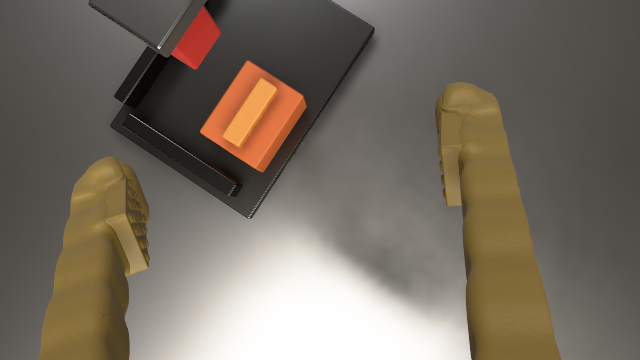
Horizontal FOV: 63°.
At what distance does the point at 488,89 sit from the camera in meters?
0.461

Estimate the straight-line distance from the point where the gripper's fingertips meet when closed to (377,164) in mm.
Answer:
294

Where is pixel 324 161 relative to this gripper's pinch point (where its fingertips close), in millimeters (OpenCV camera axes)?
(14, -8, 290)

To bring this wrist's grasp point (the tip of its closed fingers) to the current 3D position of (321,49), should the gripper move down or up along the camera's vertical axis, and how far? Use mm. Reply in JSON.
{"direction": "up", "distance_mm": 105}

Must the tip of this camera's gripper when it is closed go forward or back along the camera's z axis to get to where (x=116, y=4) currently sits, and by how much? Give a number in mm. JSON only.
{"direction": "forward", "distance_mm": 69}

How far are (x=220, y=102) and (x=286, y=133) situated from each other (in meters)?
0.061

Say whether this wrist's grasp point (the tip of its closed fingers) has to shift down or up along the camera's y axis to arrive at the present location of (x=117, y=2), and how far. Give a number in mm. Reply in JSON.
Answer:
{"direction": "up", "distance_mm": 73}

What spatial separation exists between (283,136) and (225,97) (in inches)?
2.25

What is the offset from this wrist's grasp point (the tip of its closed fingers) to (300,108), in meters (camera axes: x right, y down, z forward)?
(-0.006, -0.050, 0.260)

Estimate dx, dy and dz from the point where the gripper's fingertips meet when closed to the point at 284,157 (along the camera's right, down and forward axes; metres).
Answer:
(-0.020, -0.011, 0.280)

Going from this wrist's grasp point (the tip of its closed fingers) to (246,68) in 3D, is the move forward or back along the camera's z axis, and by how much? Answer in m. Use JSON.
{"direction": "forward", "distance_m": 0.246}

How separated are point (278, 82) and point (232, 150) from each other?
65mm

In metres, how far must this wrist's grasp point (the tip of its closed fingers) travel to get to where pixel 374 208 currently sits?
0.293

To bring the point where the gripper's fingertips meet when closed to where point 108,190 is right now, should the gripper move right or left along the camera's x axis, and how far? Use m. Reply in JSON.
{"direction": "left", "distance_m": 0.051}

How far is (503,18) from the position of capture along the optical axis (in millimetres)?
465

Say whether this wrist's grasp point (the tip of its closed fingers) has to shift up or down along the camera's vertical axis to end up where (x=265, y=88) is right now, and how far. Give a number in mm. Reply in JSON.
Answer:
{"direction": "up", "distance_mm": 63}

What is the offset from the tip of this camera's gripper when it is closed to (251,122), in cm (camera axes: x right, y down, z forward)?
(-4.3, -3.6, 23.5)

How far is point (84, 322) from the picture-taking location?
0.326ft

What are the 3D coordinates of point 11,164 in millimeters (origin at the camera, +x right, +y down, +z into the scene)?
(-279, -14, 476)

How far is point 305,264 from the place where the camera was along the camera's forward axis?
45.8cm
